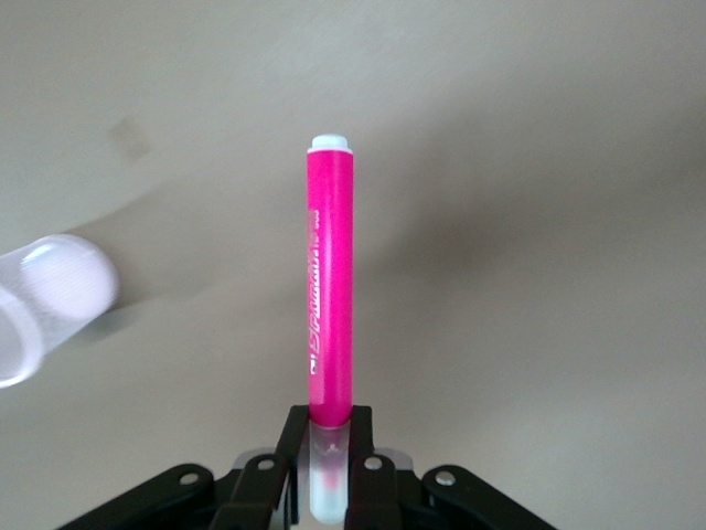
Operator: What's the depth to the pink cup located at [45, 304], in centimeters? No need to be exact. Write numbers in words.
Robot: Thirty-one centimetres
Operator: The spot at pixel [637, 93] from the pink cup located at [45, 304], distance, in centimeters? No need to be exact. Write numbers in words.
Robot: Forty-four centimetres
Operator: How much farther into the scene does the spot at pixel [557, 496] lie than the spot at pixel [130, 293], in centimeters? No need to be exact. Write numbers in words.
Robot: Six centimetres
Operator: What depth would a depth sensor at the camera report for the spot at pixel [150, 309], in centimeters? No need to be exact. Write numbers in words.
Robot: Thirty-nine centimetres
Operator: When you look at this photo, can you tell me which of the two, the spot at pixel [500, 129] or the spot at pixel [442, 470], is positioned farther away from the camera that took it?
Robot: The spot at pixel [500, 129]
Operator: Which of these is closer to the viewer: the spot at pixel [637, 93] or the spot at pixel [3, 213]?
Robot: The spot at pixel [637, 93]
